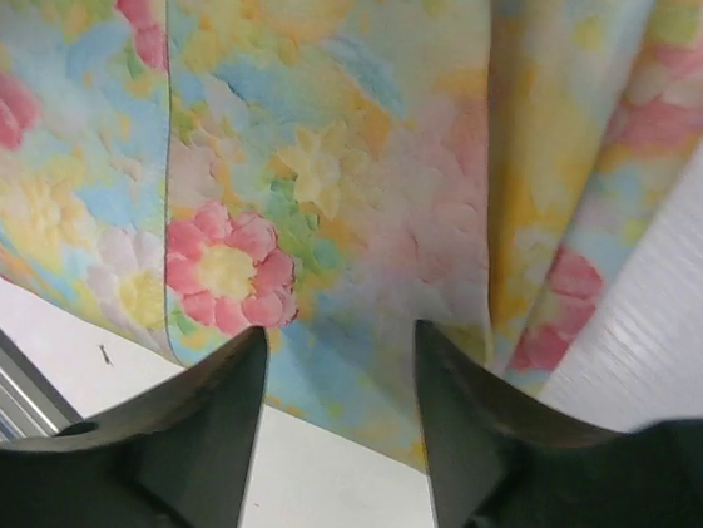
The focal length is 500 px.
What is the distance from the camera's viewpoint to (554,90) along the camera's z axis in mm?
113

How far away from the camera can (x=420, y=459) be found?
0.547ft

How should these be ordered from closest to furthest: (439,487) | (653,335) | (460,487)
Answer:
(460,487)
(439,487)
(653,335)

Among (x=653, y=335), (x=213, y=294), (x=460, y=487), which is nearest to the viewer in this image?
(x=460, y=487)

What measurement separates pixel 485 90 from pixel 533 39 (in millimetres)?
15

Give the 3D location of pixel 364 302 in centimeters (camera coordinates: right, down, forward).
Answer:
(0.4, 1.2, 15.0)

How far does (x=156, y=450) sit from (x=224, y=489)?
38 millimetres

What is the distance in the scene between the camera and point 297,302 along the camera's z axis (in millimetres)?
157

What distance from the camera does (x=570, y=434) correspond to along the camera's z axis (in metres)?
0.068

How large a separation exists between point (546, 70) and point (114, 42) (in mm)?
125

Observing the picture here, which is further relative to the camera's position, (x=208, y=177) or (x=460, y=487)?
(x=208, y=177)

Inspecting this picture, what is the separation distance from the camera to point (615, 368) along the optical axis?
0.139m

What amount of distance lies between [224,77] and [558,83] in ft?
0.289

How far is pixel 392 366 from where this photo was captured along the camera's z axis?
0.155m

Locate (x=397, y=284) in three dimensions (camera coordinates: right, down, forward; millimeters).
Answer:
(13, 6, 143)

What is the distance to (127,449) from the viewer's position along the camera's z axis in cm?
6.1

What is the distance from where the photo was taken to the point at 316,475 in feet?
0.733

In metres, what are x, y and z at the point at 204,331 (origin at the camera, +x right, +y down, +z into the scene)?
(-0.050, 0.023, 0.171)

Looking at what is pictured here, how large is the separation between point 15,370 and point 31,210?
23.4 centimetres

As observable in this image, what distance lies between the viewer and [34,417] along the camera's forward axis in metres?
0.352

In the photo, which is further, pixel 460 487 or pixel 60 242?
pixel 60 242

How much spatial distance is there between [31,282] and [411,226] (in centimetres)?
16.0
